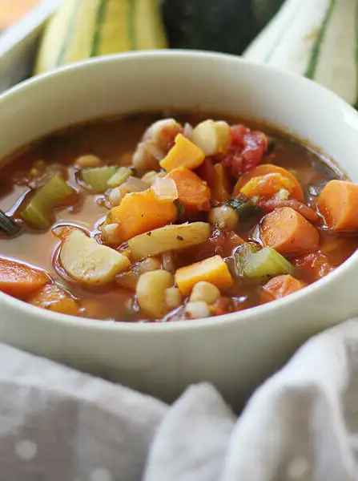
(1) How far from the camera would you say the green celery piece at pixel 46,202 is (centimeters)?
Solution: 42.4 cm.
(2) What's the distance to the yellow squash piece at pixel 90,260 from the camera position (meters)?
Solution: 0.392 m.
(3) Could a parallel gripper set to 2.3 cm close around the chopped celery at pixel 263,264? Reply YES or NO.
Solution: YES.
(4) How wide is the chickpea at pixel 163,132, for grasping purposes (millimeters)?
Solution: 11 mm.
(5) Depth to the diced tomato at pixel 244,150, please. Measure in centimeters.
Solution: 43.4 cm.
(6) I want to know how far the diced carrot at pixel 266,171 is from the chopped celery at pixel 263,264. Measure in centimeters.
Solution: 5.4 cm.
